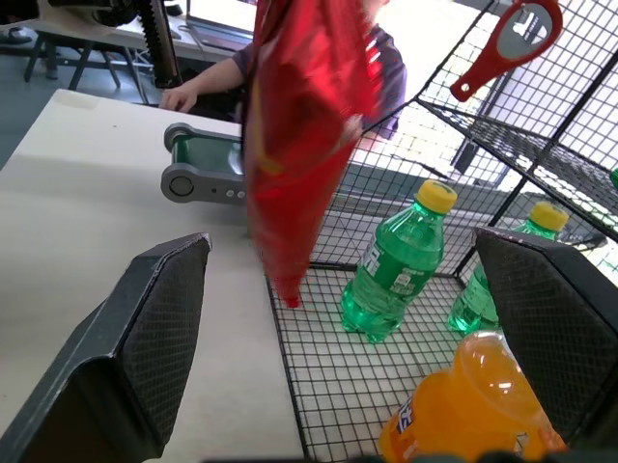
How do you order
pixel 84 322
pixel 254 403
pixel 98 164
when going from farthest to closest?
1. pixel 98 164
2. pixel 254 403
3. pixel 84 322

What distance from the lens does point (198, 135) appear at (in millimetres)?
462

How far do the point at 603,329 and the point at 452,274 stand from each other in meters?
0.47

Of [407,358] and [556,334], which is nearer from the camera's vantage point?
[556,334]

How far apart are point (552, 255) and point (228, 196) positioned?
33.1cm

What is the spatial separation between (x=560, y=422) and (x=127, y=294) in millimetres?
82

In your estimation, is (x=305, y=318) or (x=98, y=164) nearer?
(x=305, y=318)

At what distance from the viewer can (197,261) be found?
92mm

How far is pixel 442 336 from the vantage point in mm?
403

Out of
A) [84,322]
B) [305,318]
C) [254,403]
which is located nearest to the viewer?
[84,322]

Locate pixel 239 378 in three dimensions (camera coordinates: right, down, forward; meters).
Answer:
(-0.047, 0.112, 0.287)

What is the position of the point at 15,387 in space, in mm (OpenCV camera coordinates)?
(-176, 97, 232)

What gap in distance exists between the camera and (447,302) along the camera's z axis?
455 mm

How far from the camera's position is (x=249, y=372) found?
0.961 feet

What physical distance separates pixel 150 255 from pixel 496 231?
81mm

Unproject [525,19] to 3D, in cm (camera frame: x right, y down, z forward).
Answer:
(17.1, -16.2, 29.1)

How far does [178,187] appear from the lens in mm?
363

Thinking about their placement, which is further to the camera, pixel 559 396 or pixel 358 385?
pixel 358 385

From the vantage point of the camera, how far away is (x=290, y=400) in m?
0.28

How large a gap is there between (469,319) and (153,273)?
0.38 m

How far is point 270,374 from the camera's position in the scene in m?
0.30

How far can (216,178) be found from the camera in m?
0.37

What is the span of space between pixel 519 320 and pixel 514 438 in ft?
0.51
